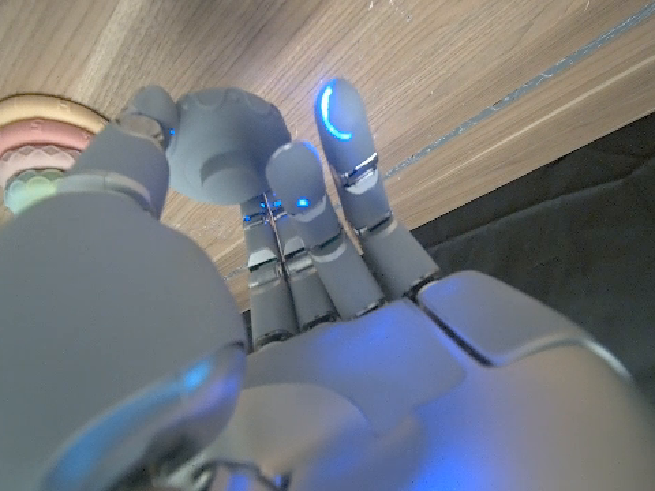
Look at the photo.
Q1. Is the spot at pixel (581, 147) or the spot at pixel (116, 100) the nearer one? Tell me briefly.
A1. Looks like the spot at pixel (116, 100).

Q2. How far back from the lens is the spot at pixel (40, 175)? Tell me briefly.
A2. The depth is 21.2 cm.

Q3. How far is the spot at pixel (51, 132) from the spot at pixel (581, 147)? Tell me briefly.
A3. Roughly 72.2 cm.

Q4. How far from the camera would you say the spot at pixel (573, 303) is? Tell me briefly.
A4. Around 50.8 cm.

